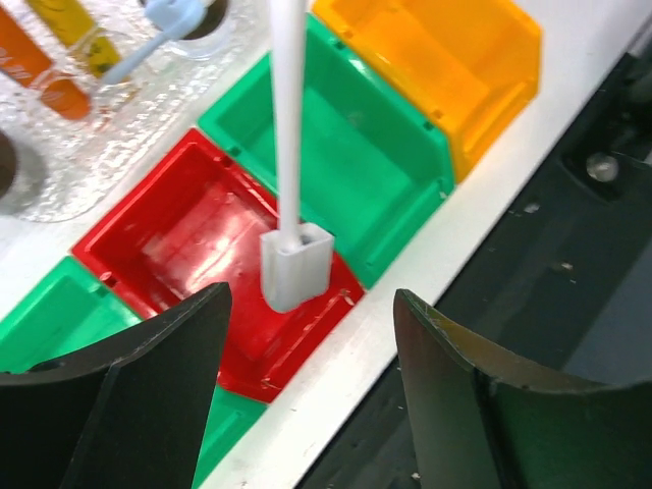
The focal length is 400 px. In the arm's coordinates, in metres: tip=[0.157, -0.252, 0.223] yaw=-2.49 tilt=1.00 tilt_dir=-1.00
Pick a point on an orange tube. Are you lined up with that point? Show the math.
Orange tube: at (23, 61)
Where the gripper would land if it went straight down: (290, 293)
Gap right in the image ≈ -0.180 m
Gap up in the image ≈ 0.148 m
Image right, in the arm's axes = (cos(yaw), sin(yaw)) = (cos(-2.49), sin(-2.49)) = (-0.795, -0.606)
Image up, in the arm's axes = (-sin(yaw), cos(yaw)) = (0.606, -0.795)
Move = gap right × image right + gap up × image up = -0.180 × (-0.795, -0.606) + 0.148 × (0.606, -0.795) = (0.233, -0.009) m
Target = tip + move = (0.157, -0.252) + (0.233, -0.009) = (0.390, -0.261) m
Distance to move = √(0.233² + (-0.009)²) = 0.233 m
Lined up (within 0.02 m)? 0.233 ≥ 0.02, so no
